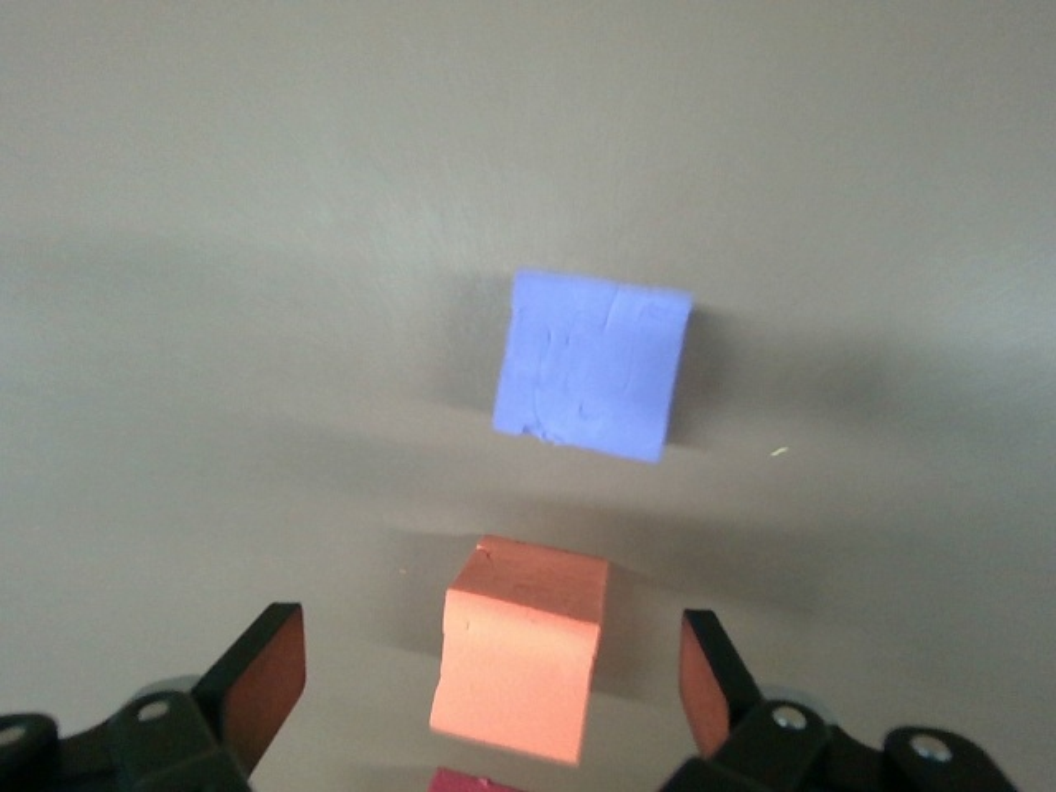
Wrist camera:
### What width must the gripper clear to close on the purple-blue cube?
About 0.060 meters.

### how long the orange block at pixel column 525, row 603 in real life
About 0.083 meters.

### From this vantage point, how far off is the purple-blue cube?
About 0.226 meters.

### Does the orange block at pixel column 525, row 603 measure wider than 0.1 meters across?
No.

### Say the depth of the orange block at pixel column 525, row 603.
About 0.244 meters.

